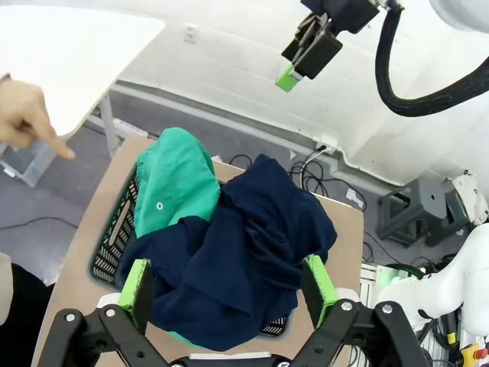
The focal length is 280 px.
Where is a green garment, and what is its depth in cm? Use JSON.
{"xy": [176, 184], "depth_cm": 37.0}
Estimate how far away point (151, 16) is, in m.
1.29
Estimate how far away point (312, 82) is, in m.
1.46
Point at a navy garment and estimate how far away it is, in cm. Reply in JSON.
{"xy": [252, 253], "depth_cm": 33.6}
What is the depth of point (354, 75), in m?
1.34
